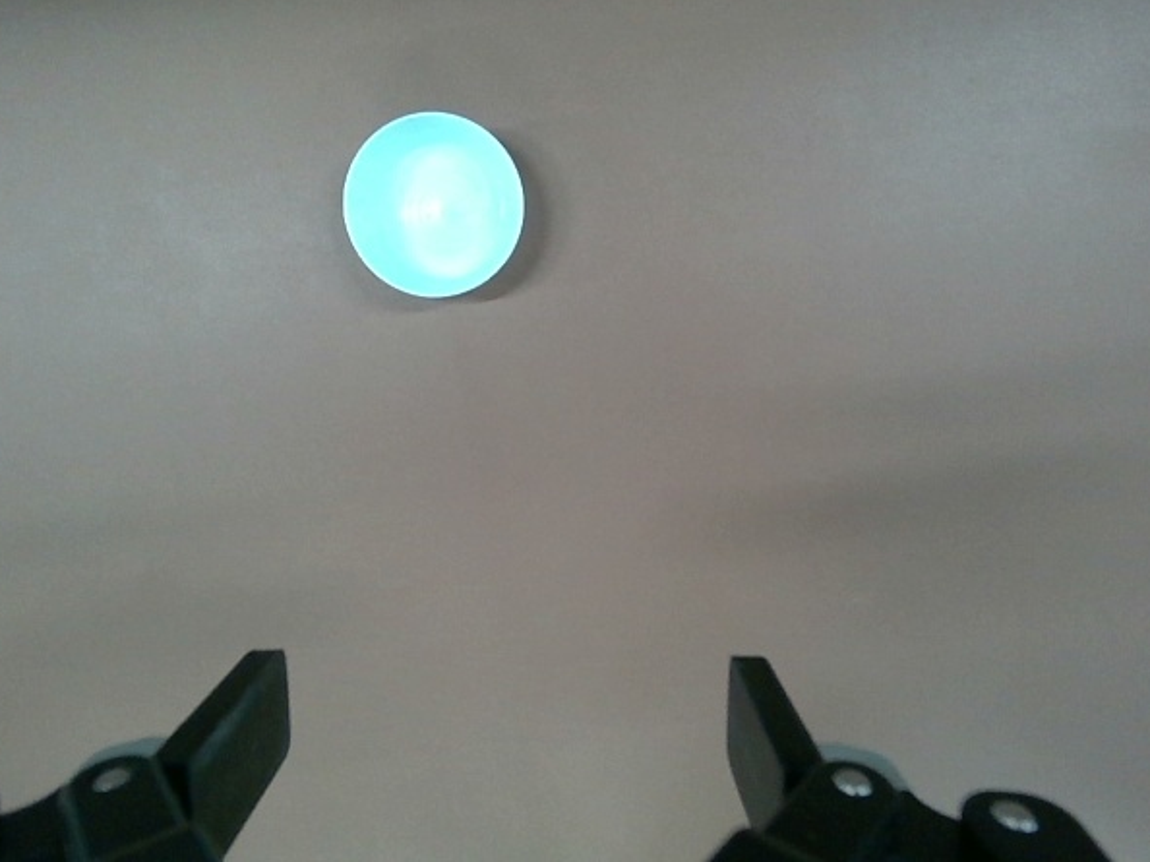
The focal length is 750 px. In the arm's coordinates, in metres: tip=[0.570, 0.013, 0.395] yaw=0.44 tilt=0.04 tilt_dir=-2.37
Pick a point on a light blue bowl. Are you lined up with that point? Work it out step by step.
Light blue bowl: pixel (432, 184)
Where the gripper would land: (564, 411)
Gap right in the image ~ -0.091 m
Gap up in the image ~ 0.163 m
Image right, in the arm's axes = (cos(yaw), sin(yaw)) = (cos(0.44), sin(0.44)) = (0.905, 0.426)
Image up, in the arm's axes = (-sin(yaw), cos(yaw)) = (-0.426, 0.905)
Move = gap right * image right + gap up * image up = -0.091 * (0.905, 0.426) + 0.163 * (-0.426, 0.905) = (-0.152, 0.109) m
New position = tip + move = (0.570, 0.013) + (-0.152, 0.109) = (0.418, 0.122) m
Distance to move = sqrt((-0.152)**2 + 0.109**2) = 0.187 m
Lined up (within 0.02 m)? 0.187 >= 0.02, so no
